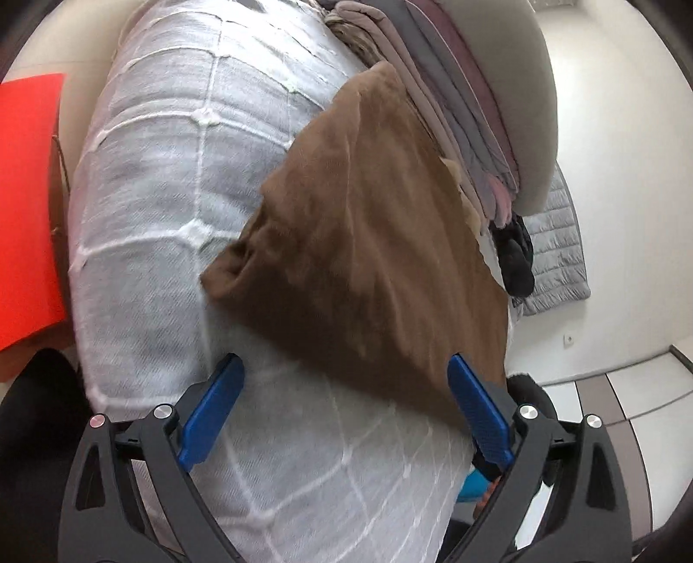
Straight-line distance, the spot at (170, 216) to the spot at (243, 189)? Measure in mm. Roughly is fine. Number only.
44
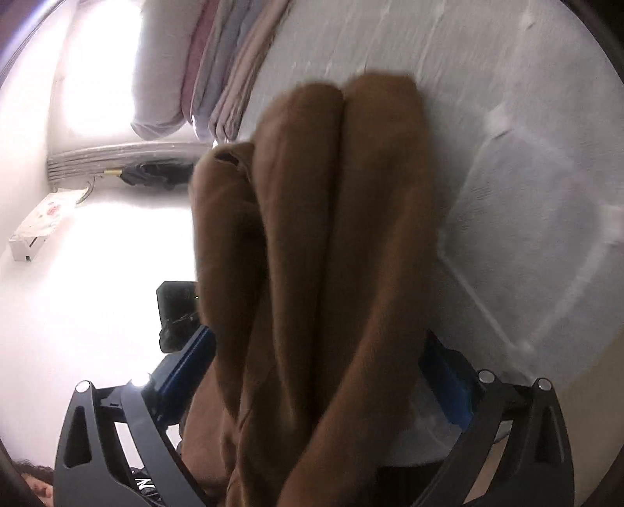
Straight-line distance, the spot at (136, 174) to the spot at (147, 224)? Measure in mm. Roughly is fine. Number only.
669
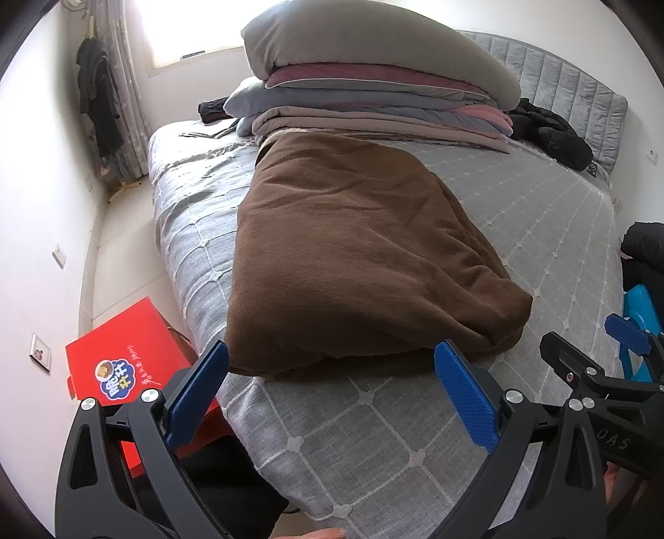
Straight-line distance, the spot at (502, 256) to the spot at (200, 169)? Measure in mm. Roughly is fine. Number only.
700
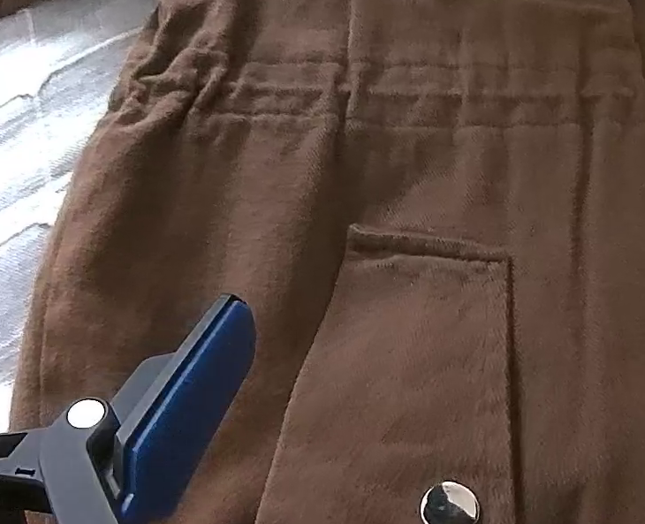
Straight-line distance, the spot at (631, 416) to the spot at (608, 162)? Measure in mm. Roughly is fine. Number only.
87
